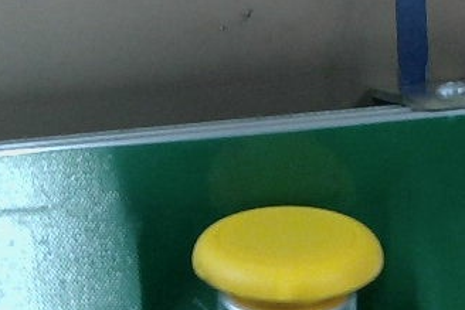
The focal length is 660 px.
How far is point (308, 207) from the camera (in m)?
0.159
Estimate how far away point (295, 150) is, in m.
0.158
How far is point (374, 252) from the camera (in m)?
0.147
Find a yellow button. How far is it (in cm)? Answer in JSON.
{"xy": [268, 255], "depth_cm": 14.2}
